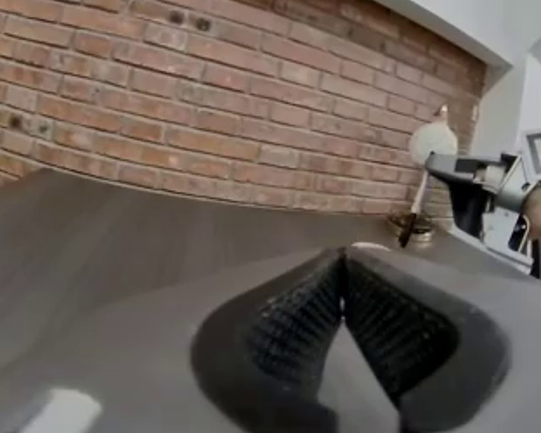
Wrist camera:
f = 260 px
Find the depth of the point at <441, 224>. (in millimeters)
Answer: That's 943 millimeters.
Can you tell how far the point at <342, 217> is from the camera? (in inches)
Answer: Its depth is about 31.4 inches.
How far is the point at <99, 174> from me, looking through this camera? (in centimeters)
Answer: Looks like 64.9 centimeters.
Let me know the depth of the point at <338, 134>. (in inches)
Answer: It's roughly 28.3 inches from the lens.
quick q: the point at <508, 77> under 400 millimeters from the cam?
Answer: no
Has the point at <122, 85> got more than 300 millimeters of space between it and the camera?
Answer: yes
